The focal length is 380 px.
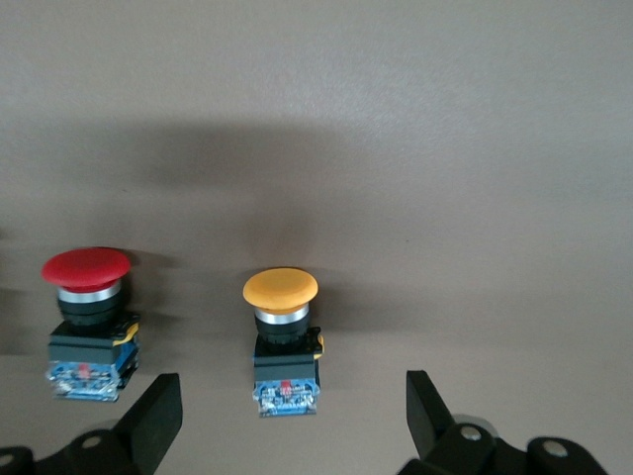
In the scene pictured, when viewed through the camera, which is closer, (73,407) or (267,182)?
(267,182)

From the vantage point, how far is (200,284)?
223 millimetres

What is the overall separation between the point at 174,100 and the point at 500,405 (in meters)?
0.274

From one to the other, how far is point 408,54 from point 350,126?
0.045m

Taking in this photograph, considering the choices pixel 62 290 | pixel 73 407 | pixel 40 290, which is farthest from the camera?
pixel 73 407

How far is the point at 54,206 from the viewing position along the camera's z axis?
0.207m

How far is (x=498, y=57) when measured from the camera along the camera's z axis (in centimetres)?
19.5

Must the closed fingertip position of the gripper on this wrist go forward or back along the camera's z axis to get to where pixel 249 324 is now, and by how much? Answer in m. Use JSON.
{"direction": "forward", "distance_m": 0.068}

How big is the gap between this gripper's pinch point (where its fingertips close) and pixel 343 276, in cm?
7.6

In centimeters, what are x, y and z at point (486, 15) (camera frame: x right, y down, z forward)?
(8.4, -11.2, 18.9)

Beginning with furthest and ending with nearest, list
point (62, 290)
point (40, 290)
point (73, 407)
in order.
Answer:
point (73, 407) > point (40, 290) > point (62, 290)

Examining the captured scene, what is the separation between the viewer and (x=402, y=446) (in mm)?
260

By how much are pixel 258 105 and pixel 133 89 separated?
6.3 cm

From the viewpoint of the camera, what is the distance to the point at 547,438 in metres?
0.100

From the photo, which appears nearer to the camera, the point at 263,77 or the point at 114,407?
the point at 263,77

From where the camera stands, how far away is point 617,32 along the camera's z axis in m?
0.194

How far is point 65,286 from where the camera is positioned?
0.190m

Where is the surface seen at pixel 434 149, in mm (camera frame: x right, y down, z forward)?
(63, -48, 207)

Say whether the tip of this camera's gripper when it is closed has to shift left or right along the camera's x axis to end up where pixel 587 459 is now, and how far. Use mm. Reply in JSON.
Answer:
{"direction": "right", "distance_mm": 76}

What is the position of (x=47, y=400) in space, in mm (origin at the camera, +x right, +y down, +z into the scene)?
(-171, 102, 239)

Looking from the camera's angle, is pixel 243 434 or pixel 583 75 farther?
pixel 243 434

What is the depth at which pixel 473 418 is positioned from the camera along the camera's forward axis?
257 mm

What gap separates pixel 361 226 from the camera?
217mm

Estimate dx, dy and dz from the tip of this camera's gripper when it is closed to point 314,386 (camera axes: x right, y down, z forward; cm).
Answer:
(0.8, 2.2, 4.7)

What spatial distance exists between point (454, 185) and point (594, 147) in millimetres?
80

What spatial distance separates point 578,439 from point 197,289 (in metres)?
0.279
